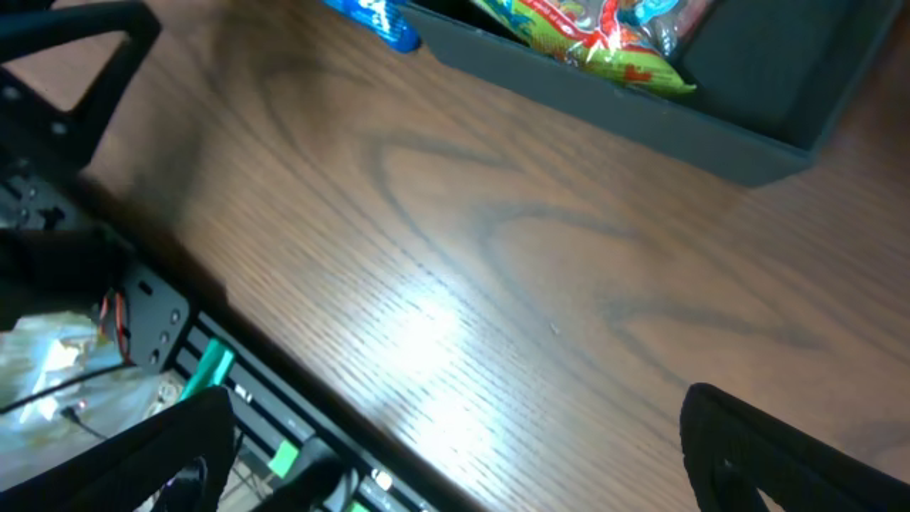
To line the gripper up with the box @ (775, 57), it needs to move 176 mm right.
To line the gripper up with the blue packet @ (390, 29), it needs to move 40 mm left.
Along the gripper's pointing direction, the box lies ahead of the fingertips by 201 mm.
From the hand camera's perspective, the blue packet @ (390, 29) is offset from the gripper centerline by 80 mm up.
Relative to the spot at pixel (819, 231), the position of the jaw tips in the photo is lower.
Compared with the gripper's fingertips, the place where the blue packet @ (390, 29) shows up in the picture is higher.
